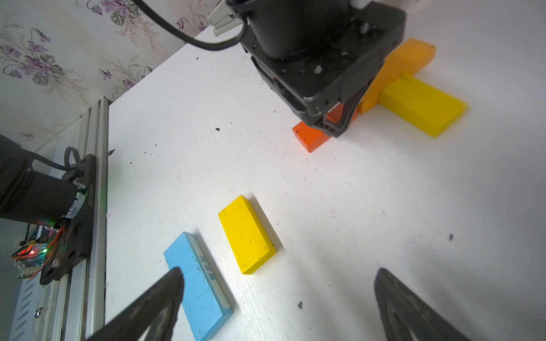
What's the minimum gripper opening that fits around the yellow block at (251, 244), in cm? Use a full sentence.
Edge to edge, the yellow block at (251, 244) spans 3cm.
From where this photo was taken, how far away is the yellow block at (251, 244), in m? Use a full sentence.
The yellow block at (251, 244) has a depth from the camera of 0.16m.
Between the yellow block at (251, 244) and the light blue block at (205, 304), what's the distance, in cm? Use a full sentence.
Going straight from the yellow block at (251, 244) to the light blue block at (205, 304) covers 6cm.
